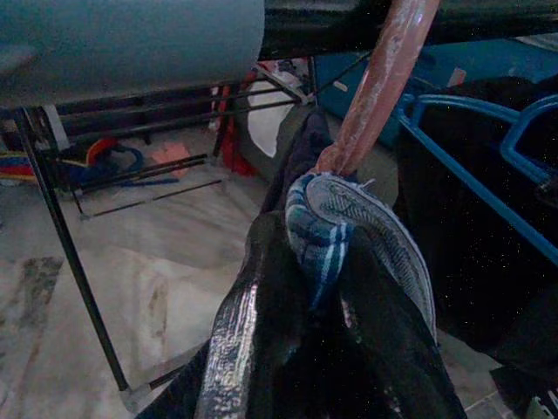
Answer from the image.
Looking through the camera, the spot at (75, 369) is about 29.9 in away.
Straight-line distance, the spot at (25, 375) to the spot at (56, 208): 17.0 in.
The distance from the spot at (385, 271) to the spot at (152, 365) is 33.3 in.
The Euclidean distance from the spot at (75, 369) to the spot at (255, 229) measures 34.6 in.
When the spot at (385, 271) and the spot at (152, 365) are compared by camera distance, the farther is the spot at (152, 365).
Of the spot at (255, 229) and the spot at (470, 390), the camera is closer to the spot at (255, 229).
